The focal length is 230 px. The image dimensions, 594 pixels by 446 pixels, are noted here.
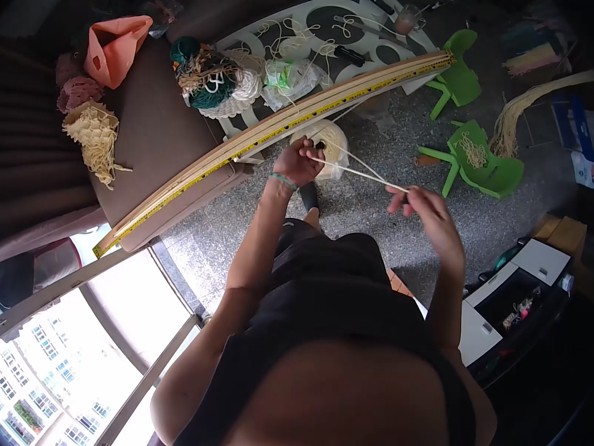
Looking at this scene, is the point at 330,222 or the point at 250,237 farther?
the point at 330,222

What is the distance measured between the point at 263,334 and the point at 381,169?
113.1cm

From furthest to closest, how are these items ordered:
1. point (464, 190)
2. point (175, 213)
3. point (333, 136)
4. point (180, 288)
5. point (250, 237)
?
point (180, 288) → point (464, 190) → point (333, 136) → point (175, 213) → point (250, 237)

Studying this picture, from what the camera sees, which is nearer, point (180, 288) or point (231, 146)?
point (231, 146)

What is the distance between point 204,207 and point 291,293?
1091 millimetres

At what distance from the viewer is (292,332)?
0.204 meters

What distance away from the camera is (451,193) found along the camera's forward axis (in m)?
1.149

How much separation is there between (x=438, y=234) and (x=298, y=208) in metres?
0.967

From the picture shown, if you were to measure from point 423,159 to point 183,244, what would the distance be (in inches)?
58.34

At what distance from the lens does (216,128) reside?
2.357 feet

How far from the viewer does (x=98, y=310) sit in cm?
131.5

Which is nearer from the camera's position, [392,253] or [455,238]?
[455,238]

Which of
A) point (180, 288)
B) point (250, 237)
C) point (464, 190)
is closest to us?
point (250, 237)

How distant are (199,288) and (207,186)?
0.784 metres

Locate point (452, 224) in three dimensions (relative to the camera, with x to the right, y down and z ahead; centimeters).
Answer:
(21.1, 0.2, 25.6)

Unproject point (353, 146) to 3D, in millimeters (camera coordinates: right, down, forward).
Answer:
(295, -393, 1116)

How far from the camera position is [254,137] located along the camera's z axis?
699 millimetres

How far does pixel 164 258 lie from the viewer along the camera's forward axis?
49.82 inches

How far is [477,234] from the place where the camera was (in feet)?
3.918

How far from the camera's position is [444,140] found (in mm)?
1072

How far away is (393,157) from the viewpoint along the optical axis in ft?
3.684

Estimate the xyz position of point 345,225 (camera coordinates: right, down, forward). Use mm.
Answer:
(262, 13, 1212)

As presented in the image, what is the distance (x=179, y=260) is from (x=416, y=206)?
135.3cm
